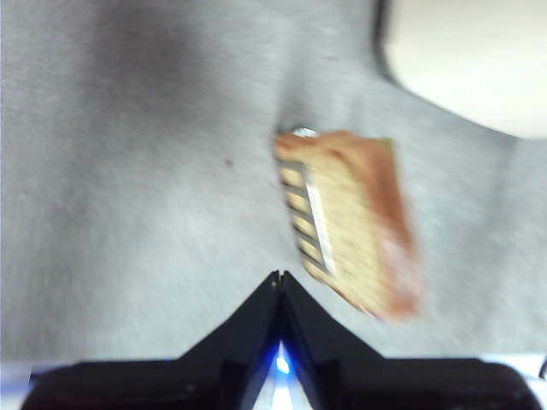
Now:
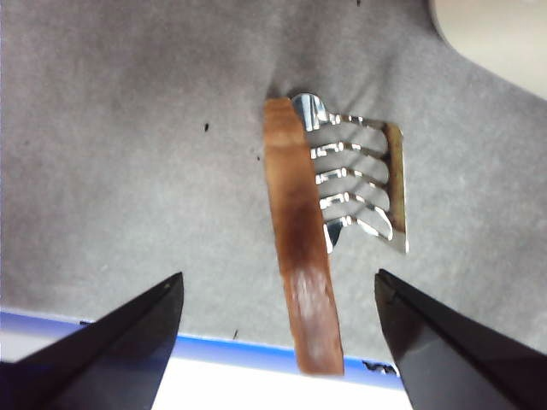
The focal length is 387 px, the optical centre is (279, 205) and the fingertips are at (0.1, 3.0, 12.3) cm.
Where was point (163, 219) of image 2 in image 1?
[197, 251]
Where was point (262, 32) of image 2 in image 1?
[266, 84]
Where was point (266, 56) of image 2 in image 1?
[270, 102]
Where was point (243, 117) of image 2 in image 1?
[257, 152]
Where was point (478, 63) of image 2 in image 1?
[421, 96]
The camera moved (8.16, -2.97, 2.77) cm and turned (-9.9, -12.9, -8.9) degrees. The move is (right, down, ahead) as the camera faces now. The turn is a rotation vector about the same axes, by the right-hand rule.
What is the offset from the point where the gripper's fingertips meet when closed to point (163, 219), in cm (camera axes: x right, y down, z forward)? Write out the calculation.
In image 1: (197, 251)
Lens distortion: small
Without the rotation = (197, 251) rotated by (9.9, 12.9, 8.9) degrees = (285, 177)
Parallax in x = 285 - 163 = 122 px
Pixels from centre = 285 - 279 = 6 px
Depth = (focal length · move right - pixels from centre · move ahead) / parallax = (387 · 8.16 - 6 · 2.77) / 122 = (3157.92 - 16.62) / 122 = 3141.3 / 122 = 25.7 cm
Right of the camera = (x - centre x) · depth / focal length = (163 - 279) · 25.7 / 387 = -7.7 cm
Down from the camera = (y - centre y) · depth / focal length = (219 - 205) · 25.7 / 387 = 0.9 cm
Offset = (right, down, depth) - fingertips = (-7.7, 0.9, 25.7) - (0.1, 3.0, 12.3) = (-7.8, -2.1, 13.4) cm
Between the fingers? no
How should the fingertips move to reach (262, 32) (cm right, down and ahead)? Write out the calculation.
In image 1: (266, 84)
Lens distortion: small
Without the rotation = (266, 84) rotated by (9.9, 12.9, 8.9) degrees = (383, 8)
Parallax in x = 383 - 262 = 121 px
Pixels from centre = 383 - 279 = 104 px
Depth = (focal length · move right - pixels from centre · move ahead) / parallax = (387 · 8.16 - 104 · 2.77) / 121 = (3157.92 - 288.08) / 121 = 2869.84 / 121 = 23.7 cm
Right of the camera = (x - centre x) · depth / focal length = (262 - 279) · 23.7 / 387 = -1.0 cm
Down from the camera = (y - centre y) · depth / focal length = (32 - 205) · 23.7 / 387 = -10.6 cm
Offset = (right, down, depth) - fingertips = (-1.0, -10.6, 23.7) - (0.1, 3.0, 12.3) = (-1.1, -13.6, 11.4) cm
Between the fingers? no
